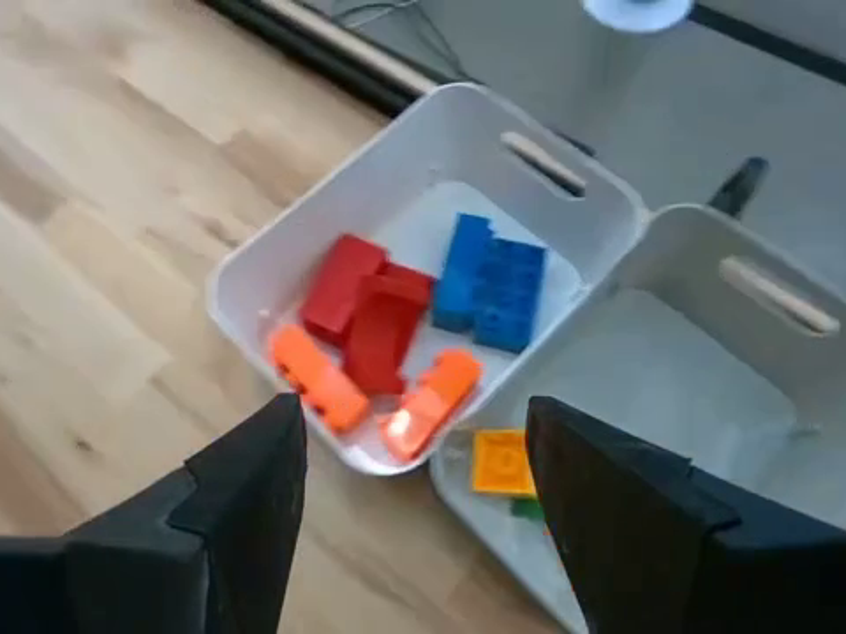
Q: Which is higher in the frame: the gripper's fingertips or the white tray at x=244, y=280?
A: The white tray at x=244, y=280
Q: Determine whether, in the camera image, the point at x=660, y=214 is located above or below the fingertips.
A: Above
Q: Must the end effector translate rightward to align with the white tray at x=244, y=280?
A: No
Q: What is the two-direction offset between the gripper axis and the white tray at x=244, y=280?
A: Left: 0.076 meters, down: 0.032 meters
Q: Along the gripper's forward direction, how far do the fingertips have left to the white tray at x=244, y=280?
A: About 0.196 meters
